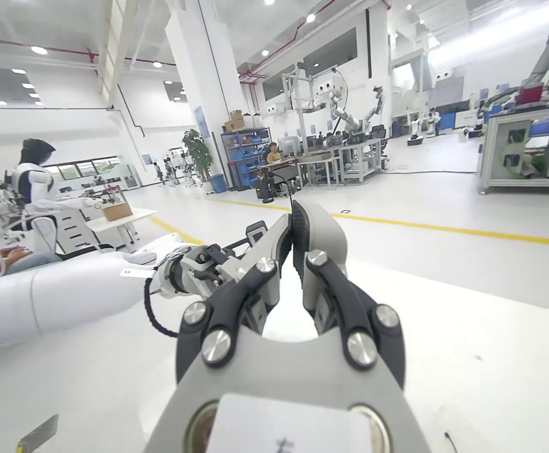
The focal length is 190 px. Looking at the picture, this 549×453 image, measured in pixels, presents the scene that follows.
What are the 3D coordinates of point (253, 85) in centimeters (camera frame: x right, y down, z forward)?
(-140.7, -475.2, 716.7)

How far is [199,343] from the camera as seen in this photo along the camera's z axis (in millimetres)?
62

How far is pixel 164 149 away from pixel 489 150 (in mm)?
8546

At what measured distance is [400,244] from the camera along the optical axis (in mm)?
1817

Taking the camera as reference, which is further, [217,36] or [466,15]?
[466,15]

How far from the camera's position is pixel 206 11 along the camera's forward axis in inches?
166.07

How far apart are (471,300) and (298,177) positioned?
4.248 m

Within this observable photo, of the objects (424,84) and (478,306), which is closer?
(478,306)

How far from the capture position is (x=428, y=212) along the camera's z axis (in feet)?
7.482

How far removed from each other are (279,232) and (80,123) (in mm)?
8802

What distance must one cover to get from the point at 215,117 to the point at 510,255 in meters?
5.477

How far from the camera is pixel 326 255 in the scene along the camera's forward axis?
0.085m

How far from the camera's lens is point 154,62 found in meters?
6.074

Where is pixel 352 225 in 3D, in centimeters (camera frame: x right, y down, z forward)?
(75.6, 17.0, 234.7)

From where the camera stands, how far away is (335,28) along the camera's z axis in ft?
18.333

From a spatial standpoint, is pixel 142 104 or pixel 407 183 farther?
pixel 142 104

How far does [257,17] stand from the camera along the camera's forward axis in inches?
194.19
